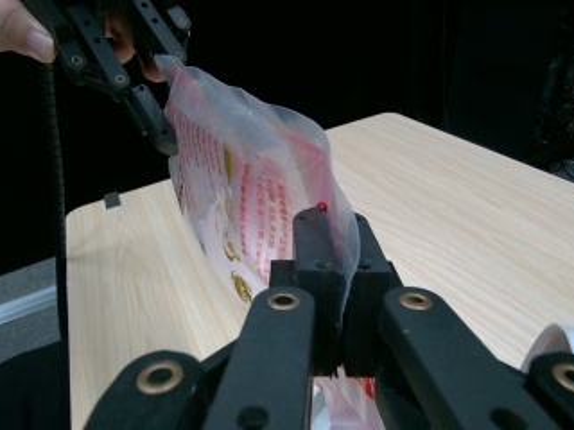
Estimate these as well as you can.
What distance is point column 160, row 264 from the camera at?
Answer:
Roughly 44.8 cm from the viewpoint.
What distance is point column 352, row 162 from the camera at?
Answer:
Roughly 60.1 cm from the viewpoint.
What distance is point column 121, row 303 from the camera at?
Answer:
Roughly 40.3 cm from the viewpoint.
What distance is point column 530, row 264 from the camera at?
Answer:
Roughly 38.1 cm from the viewpoint.
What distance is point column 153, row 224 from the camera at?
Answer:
Roughly 51.9 cm from the viewpoint.
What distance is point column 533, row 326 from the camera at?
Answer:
Roughly 32.0 cm from the viewpoint.
